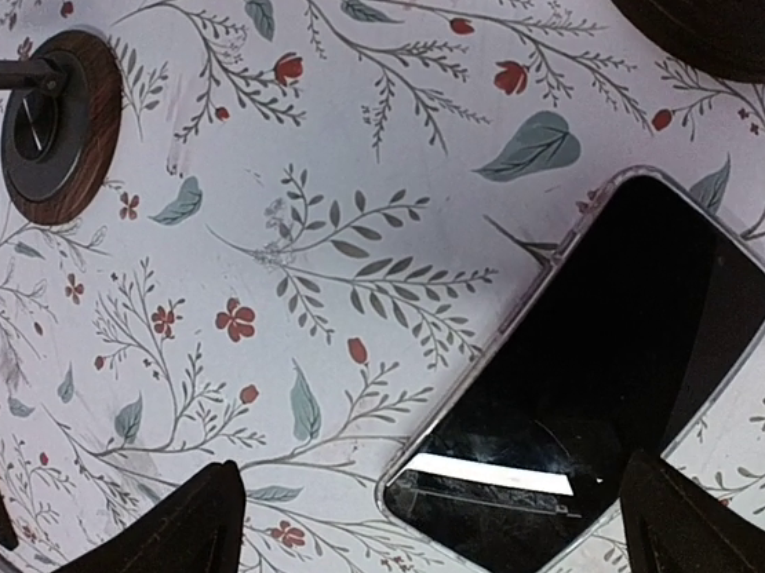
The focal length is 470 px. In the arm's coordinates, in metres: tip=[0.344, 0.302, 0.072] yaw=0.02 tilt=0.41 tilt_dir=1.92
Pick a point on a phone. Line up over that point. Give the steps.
Phone: pixel (651, 305)
Where the gripper would land: (451, 405)
Gap right in the picture ≈ 0.062 m
Gap up in the picture ≈ 0.032 m
Picture right, in the arm's axes = (cos(yaw), sin(yaw)) = (cos(0.02), sin(0.02)) = (1.000, 0.020)
Picture up, in the arm's axes = (-sin(yaw), cos(yaw)) = (-0.020, 1.000)
Move = gap right × picture right + gap up × picture up = 0.062 × (1.000, 0.020) + 0.032 × (-0.020, 1.000) = (0.061, 0.033) m
Target = tip + move = (0.344, 0.302) + (0.061, 0.033) = (0.405, 0.335) m
Distance to move = √(0.061² + 0.033²) = 0.069 m
Lined up before moving (within 0.02 m)? 0.069 ≥ 0.02, so no
